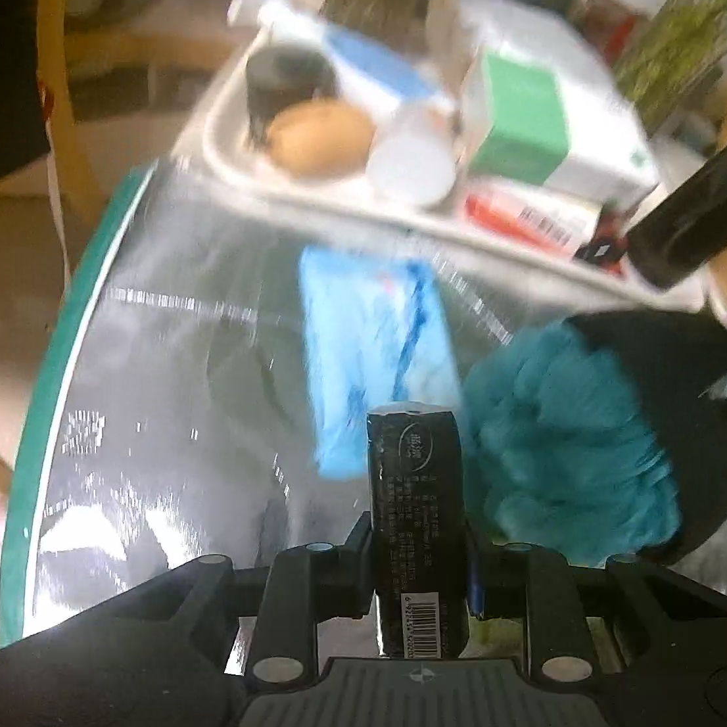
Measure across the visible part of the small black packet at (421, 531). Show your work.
Physical size ≈ 2.4 cm
Edges: (371, 533), (466, 530)
Size in pixels = √((466 − 371)² + (533 − 530)²) = 95 px
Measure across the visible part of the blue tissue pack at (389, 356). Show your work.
Physical size ≈ 7.9 cm
Edges: (305, 365), (451, 351)
Size in pixels = √((451 − 305)² + (365 − 351)²) = 147 px
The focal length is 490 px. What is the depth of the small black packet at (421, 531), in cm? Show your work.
Distance from the camera = focal length × physical size / size in pixels = 490 × 2.4 / 95 = 12.4 cm
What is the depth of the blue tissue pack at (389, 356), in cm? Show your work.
Distance from the camera = focal length × physical size / size in pixels = 490 × 7.9 / 147 = 26.3 cm
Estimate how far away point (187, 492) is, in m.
0.209
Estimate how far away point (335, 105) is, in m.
0.260
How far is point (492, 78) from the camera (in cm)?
26.0
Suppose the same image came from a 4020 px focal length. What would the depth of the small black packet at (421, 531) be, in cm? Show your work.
Distance from the camera = focal length × physical size / size in pixels = 4020 × 2.4 / 95 = 101.6 cm
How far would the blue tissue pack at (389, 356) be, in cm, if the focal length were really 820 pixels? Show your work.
Distance from the camera = focal length × physical size / size in pixels = 820 × 7.9 / 147 = 44.1 cm
